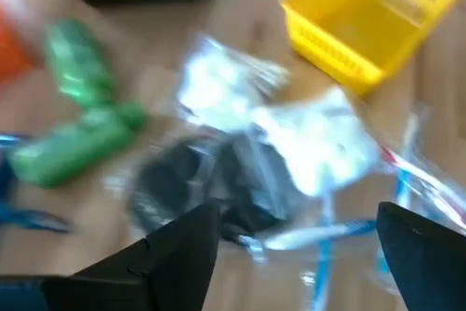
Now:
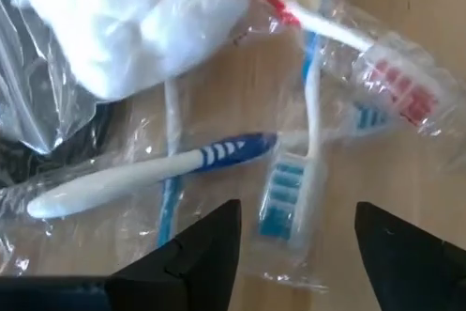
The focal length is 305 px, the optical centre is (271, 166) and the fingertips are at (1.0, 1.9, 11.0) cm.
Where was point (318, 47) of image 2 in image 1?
[410, 181]
